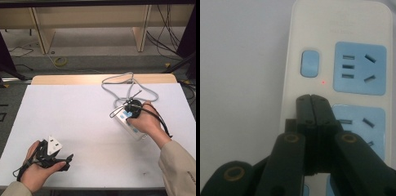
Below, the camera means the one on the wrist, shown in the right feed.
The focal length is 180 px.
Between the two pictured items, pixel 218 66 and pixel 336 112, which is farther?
pixel 218 66

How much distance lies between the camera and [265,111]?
0.140 m

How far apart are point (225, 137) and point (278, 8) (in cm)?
11.6

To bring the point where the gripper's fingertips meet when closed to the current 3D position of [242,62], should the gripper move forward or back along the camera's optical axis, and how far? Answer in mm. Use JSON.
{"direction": "forward", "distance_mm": 32}

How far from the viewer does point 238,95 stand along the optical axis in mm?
141

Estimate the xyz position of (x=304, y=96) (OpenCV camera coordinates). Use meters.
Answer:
(0.004, -0.001, 0.109)

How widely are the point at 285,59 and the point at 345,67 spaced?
0.172 feet

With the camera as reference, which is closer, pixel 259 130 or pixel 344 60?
pixel 344 60

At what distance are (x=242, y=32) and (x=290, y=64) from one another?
6.3 centimetres

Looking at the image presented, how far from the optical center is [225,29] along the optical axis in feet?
0.486

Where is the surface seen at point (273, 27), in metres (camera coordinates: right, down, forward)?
(-0.021, -0.060, 0.150)

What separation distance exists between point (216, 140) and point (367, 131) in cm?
11.0

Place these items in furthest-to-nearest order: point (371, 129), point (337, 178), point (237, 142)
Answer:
point (237, 142)
point (371, 129)
point (337, 178)

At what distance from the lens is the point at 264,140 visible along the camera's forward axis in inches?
5.40

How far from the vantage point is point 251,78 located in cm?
14.3

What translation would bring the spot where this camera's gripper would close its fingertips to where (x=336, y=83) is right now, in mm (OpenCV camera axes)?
(18, -16, 2)

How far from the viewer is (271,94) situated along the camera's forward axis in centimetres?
14.2

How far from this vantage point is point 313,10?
12.2 centimetres

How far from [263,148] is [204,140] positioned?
0.151 feet

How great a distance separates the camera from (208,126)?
13.7 cm

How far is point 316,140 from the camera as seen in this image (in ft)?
0.253

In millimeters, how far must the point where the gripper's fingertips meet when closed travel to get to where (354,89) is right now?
32

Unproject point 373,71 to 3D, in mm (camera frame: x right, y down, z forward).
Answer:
(49, -17, 116)

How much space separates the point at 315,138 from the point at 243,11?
0.425 feet

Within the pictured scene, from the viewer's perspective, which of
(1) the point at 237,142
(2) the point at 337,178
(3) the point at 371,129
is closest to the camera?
(2) the point at 337,178

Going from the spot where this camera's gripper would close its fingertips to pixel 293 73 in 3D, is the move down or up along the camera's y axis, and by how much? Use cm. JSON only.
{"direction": "up", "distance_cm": 2.3}
